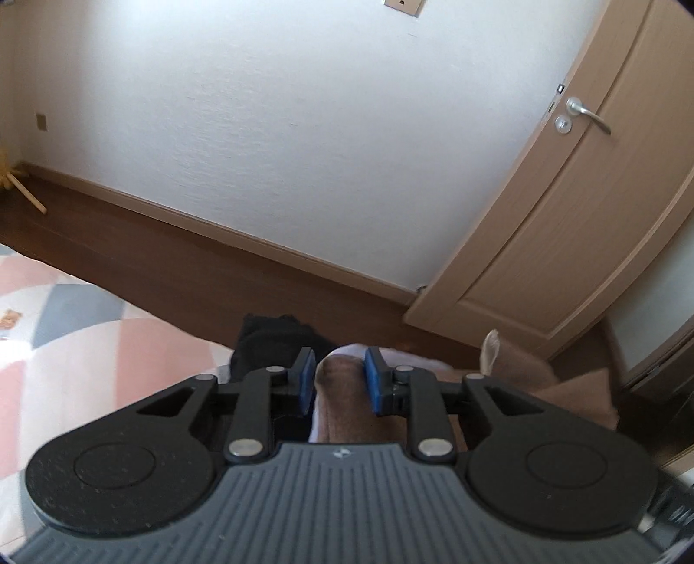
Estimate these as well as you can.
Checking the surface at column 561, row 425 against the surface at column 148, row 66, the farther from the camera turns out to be the surface at column 148, row 66.
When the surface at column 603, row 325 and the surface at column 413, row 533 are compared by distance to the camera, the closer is the surface at column 413, row 533.
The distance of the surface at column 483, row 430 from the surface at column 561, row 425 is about two centimetres.
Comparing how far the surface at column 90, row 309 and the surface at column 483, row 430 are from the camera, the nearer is the surface at column 483, row 430.
